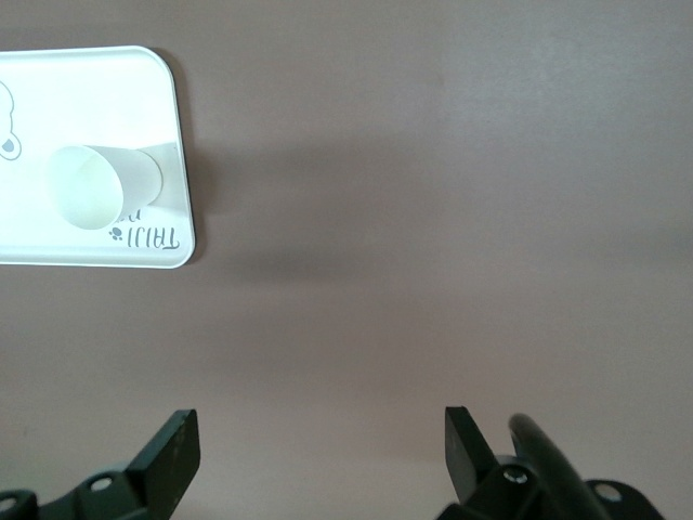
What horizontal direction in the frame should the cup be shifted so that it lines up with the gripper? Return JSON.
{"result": "right"}
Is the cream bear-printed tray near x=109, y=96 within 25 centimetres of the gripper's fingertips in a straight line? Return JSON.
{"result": false}
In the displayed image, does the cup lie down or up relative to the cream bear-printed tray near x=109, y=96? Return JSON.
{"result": "down"}
